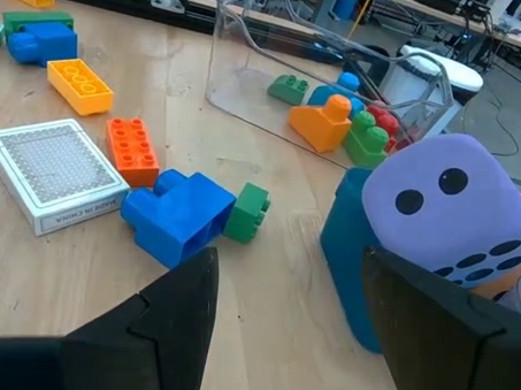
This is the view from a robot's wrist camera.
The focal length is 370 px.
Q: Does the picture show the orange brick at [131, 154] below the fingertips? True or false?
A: False
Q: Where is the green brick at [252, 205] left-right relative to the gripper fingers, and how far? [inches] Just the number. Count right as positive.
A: -0.4
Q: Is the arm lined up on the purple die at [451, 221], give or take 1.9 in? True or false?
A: False
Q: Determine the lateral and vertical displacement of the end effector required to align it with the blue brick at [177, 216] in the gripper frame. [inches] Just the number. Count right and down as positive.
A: [-2.4, 1.7]
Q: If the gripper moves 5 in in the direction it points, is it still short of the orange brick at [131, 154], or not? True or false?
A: True
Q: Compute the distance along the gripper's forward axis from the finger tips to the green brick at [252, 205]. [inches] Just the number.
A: 6.3
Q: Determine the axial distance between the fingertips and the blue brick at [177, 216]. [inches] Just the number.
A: 5.1
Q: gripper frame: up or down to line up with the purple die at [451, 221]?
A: down
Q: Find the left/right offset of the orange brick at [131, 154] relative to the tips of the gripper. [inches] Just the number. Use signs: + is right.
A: -4.2
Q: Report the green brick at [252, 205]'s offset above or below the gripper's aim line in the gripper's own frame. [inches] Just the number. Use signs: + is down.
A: 1.9
